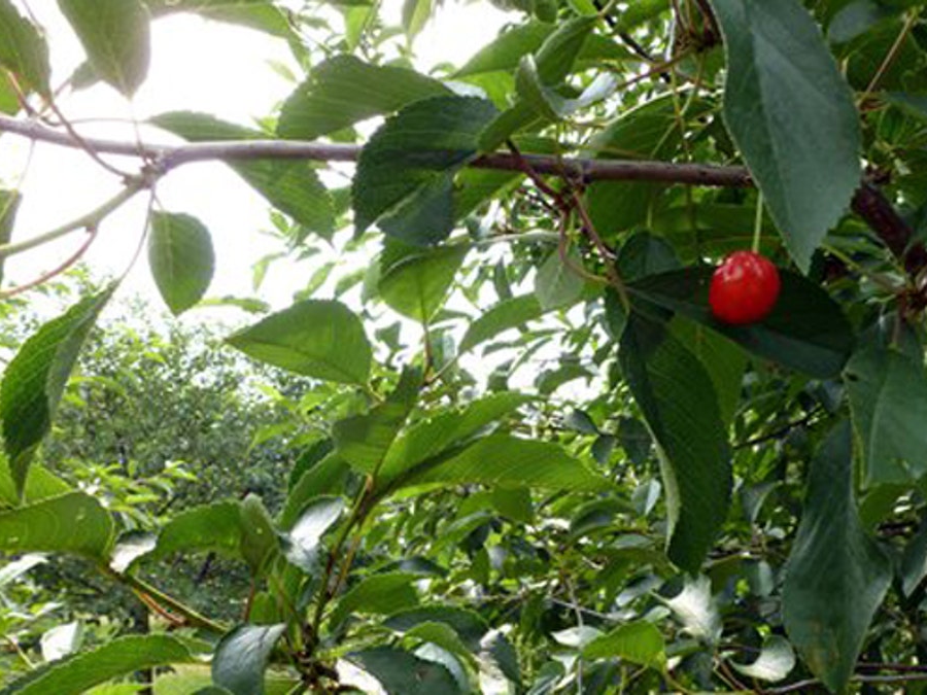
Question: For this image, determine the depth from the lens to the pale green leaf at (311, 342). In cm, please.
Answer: Around 58.4 cm

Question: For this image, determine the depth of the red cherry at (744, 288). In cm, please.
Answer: Around 47.4 cm

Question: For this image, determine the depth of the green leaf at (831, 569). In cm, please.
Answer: Around 48.5 cm

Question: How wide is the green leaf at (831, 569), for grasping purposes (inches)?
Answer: Around 1.3 in

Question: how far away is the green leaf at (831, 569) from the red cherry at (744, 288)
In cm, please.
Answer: Around 9.0 cm

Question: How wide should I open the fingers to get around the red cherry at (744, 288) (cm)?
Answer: Around 2.0 cm

